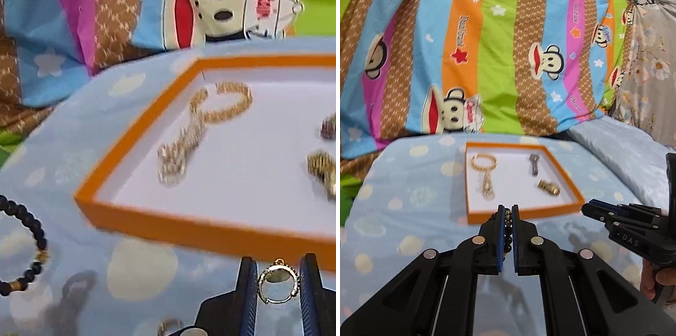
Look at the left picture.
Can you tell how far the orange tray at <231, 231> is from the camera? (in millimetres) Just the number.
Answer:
179
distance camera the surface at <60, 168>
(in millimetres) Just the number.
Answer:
360
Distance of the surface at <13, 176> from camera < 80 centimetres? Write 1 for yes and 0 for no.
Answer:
1
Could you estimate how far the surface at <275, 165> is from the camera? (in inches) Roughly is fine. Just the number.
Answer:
10
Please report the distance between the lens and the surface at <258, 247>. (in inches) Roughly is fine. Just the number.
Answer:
7
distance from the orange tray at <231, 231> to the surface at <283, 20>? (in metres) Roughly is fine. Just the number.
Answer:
0.39
